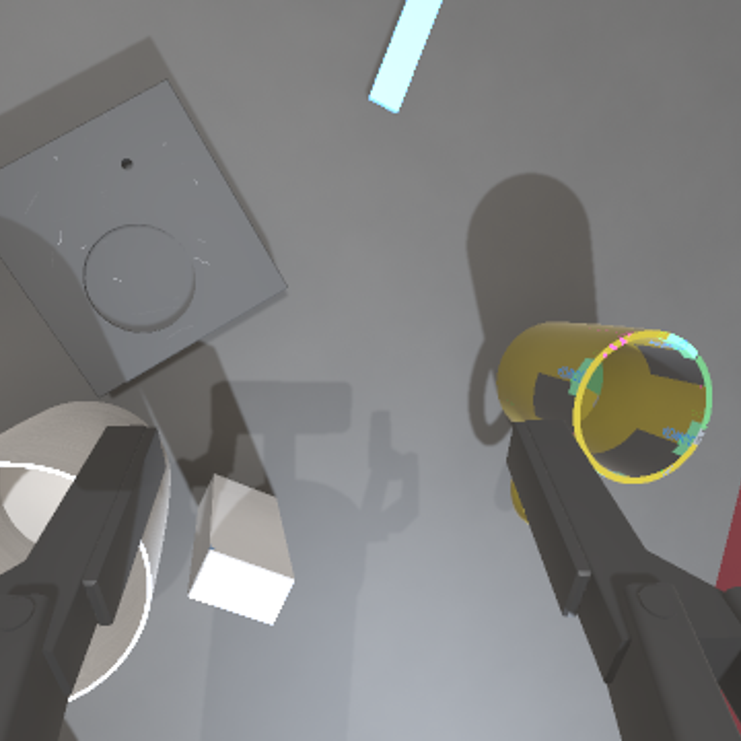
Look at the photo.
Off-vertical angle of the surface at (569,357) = 1°
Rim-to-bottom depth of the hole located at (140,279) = 0.004 metres
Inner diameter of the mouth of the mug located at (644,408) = 0.069 metres
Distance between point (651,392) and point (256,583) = 0.234 metres
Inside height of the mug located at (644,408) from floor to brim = 0.078 metres
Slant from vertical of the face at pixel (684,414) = 0°
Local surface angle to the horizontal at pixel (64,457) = 90°
